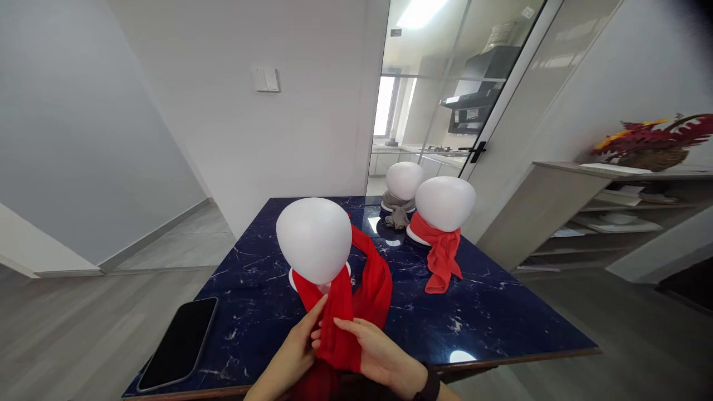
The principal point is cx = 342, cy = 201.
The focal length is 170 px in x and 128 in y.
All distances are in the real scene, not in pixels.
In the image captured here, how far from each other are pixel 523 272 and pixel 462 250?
3.936ft

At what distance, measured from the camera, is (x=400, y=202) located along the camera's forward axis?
0.76m

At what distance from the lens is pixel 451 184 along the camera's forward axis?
504mm

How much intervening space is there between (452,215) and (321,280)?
41.4 centimetres

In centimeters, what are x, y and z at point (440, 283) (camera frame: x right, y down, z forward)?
(24.7, 27.5, 43.6)

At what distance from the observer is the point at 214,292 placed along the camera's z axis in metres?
0.43

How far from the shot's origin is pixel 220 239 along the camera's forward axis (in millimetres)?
1750

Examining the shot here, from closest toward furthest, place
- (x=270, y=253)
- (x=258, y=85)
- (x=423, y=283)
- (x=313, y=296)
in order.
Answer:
(x=313, y=296)
(x=423, y=283)
(x=270, y=253)
(x=258, y=85)

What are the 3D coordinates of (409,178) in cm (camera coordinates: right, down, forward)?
(27.4, -12.1, 70.2)

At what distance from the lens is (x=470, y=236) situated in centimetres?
138.0

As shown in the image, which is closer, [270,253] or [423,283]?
[423,283]

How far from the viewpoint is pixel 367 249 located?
546 mm

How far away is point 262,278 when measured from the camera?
0.46m

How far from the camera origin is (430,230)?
0.54 metres

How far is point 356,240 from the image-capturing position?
58.7cm

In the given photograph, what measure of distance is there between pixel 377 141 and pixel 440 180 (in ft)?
9.57

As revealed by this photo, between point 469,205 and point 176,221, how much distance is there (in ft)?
8.80

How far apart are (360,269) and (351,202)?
1.533ft

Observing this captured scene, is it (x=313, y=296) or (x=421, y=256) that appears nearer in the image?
(x=313, y=296)

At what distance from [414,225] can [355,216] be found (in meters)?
0.25

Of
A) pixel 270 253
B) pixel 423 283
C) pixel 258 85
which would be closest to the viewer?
pixel 423 283

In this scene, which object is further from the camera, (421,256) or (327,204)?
(421,256)

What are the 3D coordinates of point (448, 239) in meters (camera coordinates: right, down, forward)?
(0.317, 0.152, 0.514)
